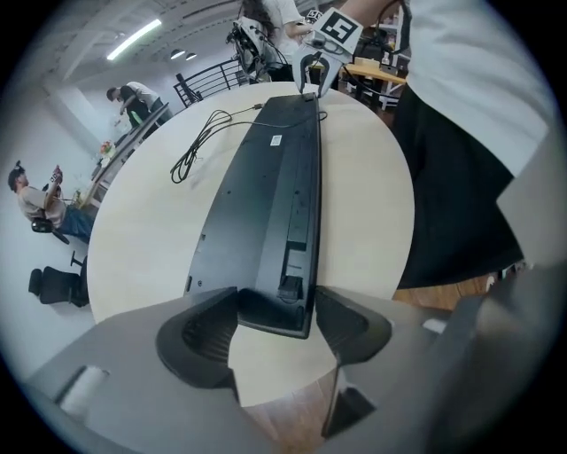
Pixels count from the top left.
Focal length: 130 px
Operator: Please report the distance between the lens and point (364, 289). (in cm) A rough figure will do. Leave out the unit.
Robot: 11
